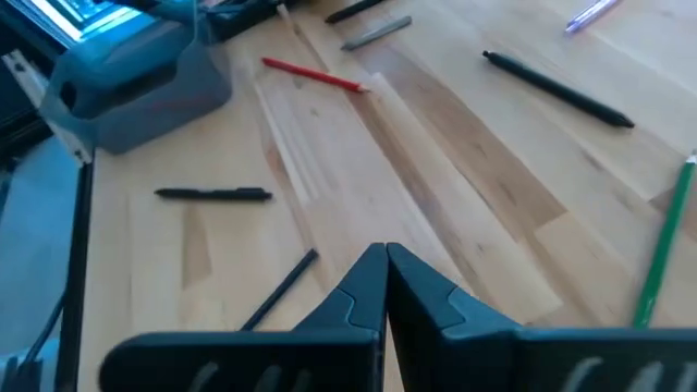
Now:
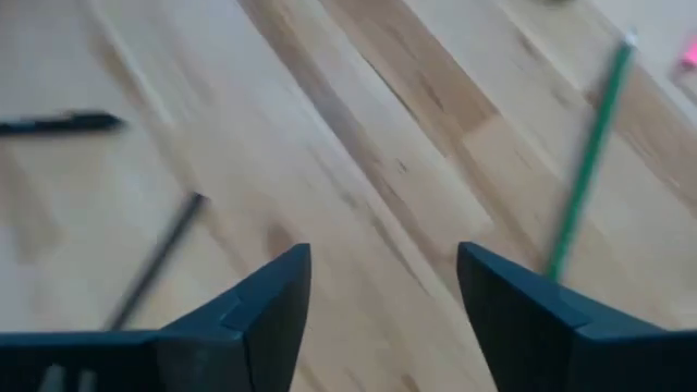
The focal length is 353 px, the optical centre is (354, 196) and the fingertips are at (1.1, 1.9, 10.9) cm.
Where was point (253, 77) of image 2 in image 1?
[369, 175]
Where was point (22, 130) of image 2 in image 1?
[204, 194]
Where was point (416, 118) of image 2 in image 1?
[494, 212]
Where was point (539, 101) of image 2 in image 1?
[606, 205]
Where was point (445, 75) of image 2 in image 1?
[521, 182]
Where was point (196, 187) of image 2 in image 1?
[313, 247]
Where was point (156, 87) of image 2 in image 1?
[299, 176]
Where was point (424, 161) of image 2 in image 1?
[499, 246]
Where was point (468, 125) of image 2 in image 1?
[540, 220]
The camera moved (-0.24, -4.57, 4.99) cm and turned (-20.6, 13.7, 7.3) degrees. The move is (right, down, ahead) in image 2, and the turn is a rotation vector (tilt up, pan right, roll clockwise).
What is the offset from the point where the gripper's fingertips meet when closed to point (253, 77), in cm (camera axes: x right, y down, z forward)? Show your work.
Match in image 1: (369, 175)
Lens distortion: small
Corrected for the turn = (369, 175) rotated by (20.6, -13.7, -7.3) degrees = (268, 40)
Parallax in y = 40 - 77 = -37 px
Pixels from centre = 40 - 196 = -156 px
Depth = (focal length * move down - pixels from centre * move ahead) / parallax = (353 * (-4.57) - (-156) * 4.99) / (-37) = (-1613.21 - (-778.44)) / (-37) = -834.77 / (-37) = 22.6 cm
Right of the camera = (x - centre x) * depth / focal length = (253 - 354) * 22.6 / 353 = -6.5 cm
Down from the camera = (y - centre y) * depth / focal length = (77 - 196) * 22.6 / 353 = -7.6 cm
Offset = (right, down, depth) - fingertips = (-6.5, -7.6, 22.6) - (1.1, 1.9, 10.9) = (-7.6, -9.5, 11.7) cm
Between the fingers? no
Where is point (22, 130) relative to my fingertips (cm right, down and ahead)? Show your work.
Match in image 1: (204, 194)
Lens distortion: too large to triangulate
Depth ~ 22.6 cm
Right of the camera ~ -21.6 cm
Down from the camera ~ -4.3 cm
Offset = (right, down, depth) - fingertips = (-21.6, -4.3, 22.6) - (1.1, 1.9, 10.9) = (-22.7, -6.2, 11.7) cm
Between the fingers? no
